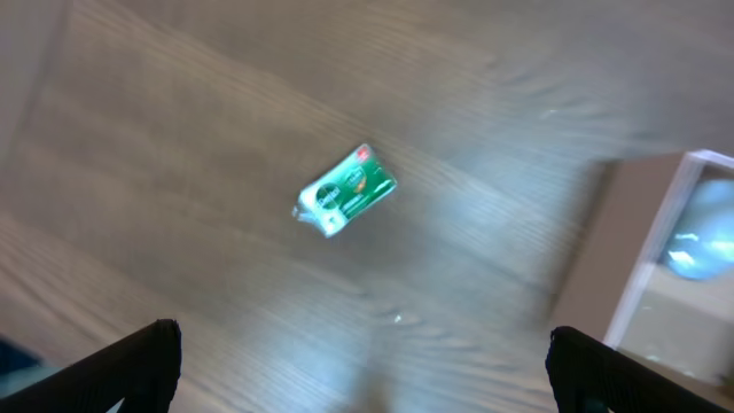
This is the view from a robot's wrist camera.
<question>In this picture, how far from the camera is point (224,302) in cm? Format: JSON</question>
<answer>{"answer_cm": 42.9}</answer>
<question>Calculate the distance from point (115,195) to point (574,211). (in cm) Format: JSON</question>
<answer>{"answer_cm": 51.7}</answer>
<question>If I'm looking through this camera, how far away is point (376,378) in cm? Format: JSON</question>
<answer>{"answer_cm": 41.6}</answer>
